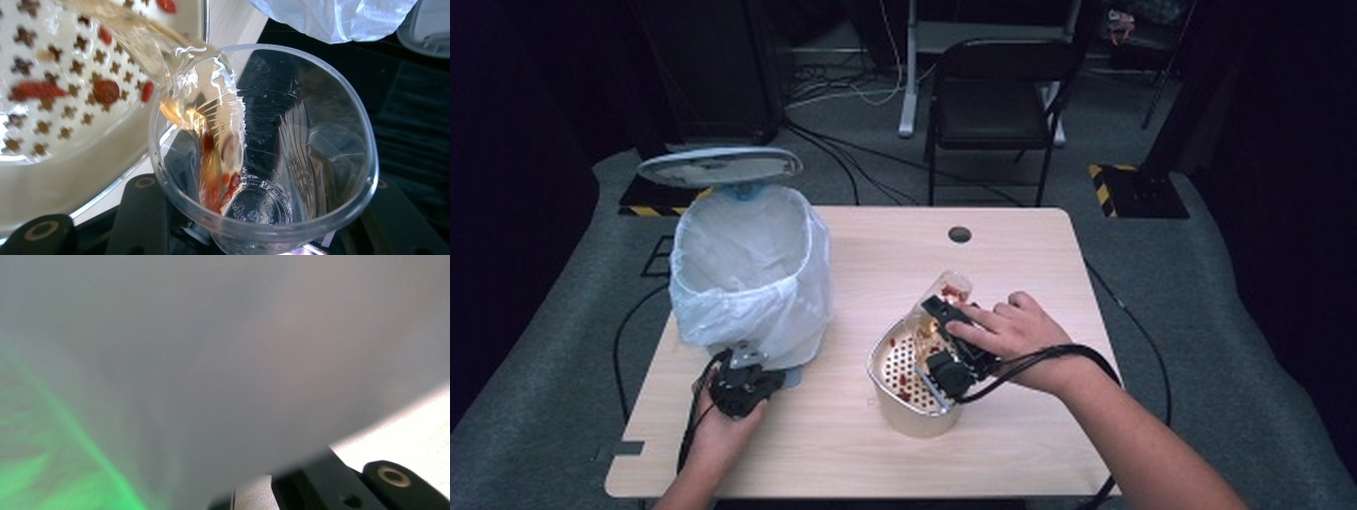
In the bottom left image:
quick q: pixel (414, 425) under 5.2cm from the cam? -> no
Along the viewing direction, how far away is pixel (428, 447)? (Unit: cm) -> 9.8cm
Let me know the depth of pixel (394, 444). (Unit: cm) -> 9.5cm
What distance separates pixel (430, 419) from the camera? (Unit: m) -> 0.103m
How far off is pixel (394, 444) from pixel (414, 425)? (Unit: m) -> 0.016m
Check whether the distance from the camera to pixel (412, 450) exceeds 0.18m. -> no
